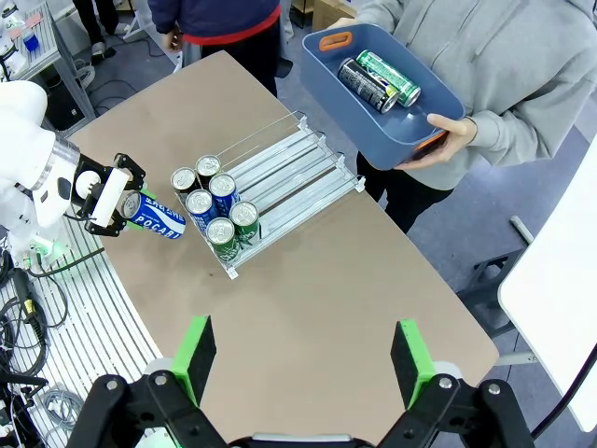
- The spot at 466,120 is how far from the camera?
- 507 mm
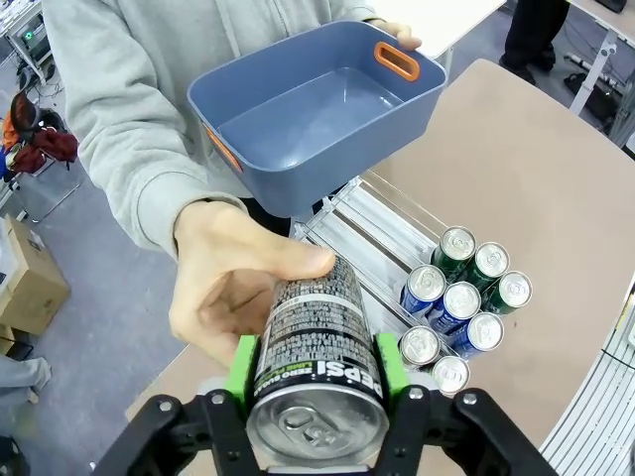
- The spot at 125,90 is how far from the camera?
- 349 mm
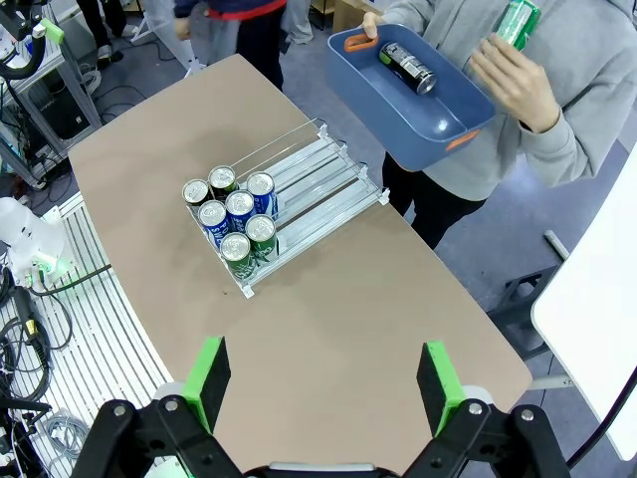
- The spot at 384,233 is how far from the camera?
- 769 mm
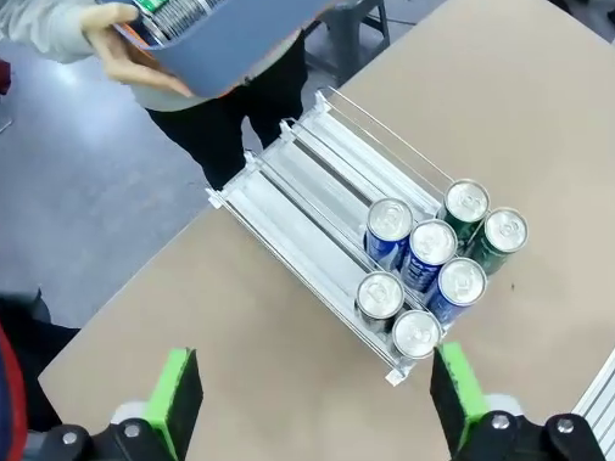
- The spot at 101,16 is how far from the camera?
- 371 mm
